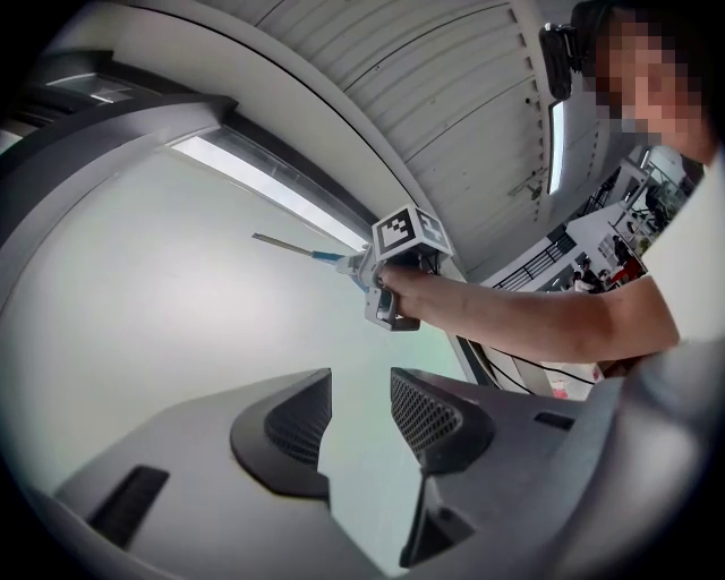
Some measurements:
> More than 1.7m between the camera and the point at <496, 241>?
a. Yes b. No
a.
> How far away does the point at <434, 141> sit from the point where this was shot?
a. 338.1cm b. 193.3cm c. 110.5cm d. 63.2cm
c.
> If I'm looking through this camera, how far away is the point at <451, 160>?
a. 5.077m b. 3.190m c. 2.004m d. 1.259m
d.
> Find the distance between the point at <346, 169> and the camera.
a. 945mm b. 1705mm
a.
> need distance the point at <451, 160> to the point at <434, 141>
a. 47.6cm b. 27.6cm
b.
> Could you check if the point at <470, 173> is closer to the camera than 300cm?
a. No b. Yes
b.
